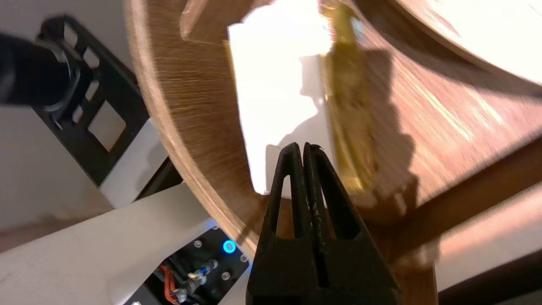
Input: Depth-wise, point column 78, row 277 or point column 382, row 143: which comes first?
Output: It's point column 78, row 277.
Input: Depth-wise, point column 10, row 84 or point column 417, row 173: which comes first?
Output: It's point column 417, row 173.
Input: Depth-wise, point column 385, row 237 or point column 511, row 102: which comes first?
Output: It's point column 511, row 102.
